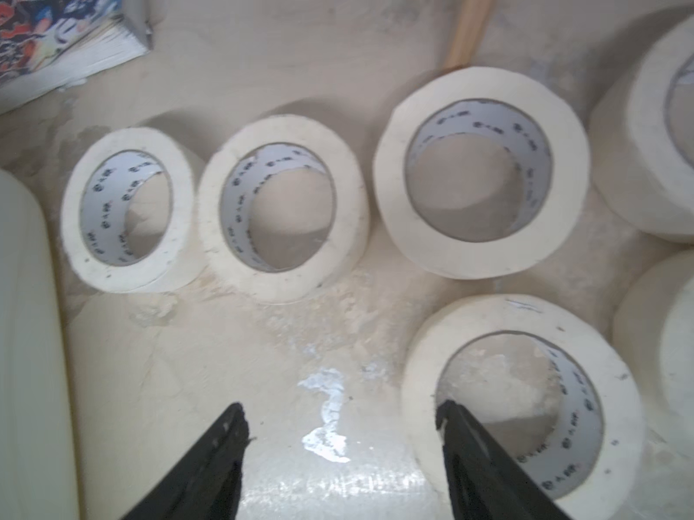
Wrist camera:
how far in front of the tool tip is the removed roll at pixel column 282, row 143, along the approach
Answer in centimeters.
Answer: 14.2 cm.
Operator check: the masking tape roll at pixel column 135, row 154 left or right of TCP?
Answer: Left.
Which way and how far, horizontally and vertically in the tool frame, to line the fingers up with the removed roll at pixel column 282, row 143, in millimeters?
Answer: 44 mm to the left, 64 mm up.
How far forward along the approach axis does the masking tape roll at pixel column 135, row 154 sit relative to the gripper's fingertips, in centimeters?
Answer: 16.5 cm.
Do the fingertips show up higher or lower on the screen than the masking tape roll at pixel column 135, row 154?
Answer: Lower.
